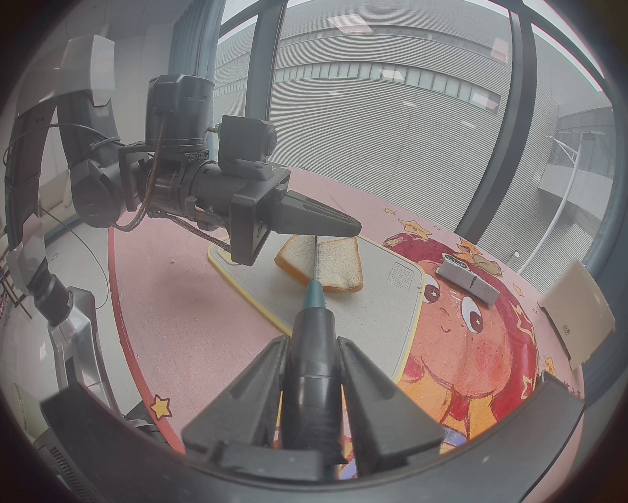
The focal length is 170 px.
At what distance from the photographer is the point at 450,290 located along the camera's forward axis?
0.217m

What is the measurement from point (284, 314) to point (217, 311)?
0.067m

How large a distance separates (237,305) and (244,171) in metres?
0.124

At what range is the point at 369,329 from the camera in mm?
154

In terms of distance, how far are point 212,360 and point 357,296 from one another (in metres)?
0.156

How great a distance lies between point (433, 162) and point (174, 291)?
0.992m

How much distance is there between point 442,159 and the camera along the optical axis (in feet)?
2.030

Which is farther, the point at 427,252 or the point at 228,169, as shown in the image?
the point at 427,252

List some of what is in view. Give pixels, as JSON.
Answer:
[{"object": "bread", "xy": [324, 260]}]

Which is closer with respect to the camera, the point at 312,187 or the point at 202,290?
the point at 202,290

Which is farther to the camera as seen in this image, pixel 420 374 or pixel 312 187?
pixel 312 187

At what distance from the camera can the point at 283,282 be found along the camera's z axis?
7.35 inches

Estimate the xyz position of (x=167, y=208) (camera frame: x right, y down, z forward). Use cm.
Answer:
(-13.2, -3.9, 12.5)

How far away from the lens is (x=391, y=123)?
0.678 meters

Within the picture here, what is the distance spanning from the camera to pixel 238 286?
173 mm

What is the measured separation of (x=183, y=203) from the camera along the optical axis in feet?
0.387

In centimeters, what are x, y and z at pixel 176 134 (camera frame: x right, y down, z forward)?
(-10.8, -9.3, 9.5)

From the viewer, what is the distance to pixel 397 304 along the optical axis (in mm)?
182
